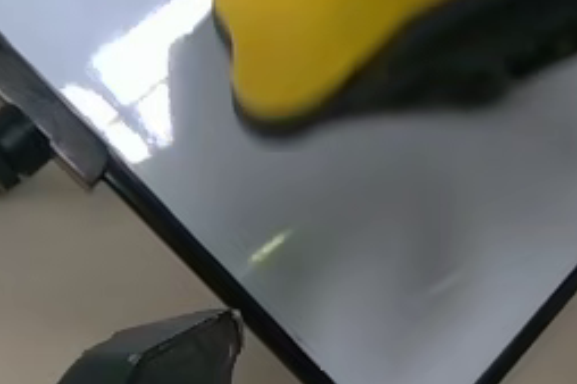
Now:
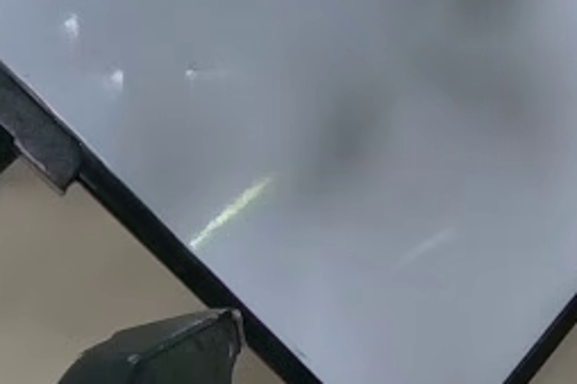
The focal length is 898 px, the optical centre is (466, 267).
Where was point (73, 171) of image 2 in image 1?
[101, 170]
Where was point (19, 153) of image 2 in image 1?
[53, 154]
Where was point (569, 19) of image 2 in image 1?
hidden
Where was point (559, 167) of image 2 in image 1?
[539, 177]
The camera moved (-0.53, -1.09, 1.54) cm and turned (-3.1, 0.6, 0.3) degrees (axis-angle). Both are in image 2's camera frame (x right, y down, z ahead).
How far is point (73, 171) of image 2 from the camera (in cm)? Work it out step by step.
In image 1: (101, 170)
Lens distortion: small
Without the rotation = (101, 170) rotated by (3.1, -0.6, -0.3) degrees = (87, 122)
Parallax in y = 122 - 171 = -49 px
Pixels from centre = 122 - 267 = -145 px
Depth = (focal length × move down - pixels from centre × move ahead) / parallax = (898 × (-1.09) - (-145) × 1.54) / (-49) = (-978.82 - (-223.3)) / (-49) = -755.52 / (-49) = 15.4 cm
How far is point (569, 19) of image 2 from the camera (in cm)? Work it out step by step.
In image 1: hidden, so can't triangulate
Estimated depth ≈ 20.1 cm
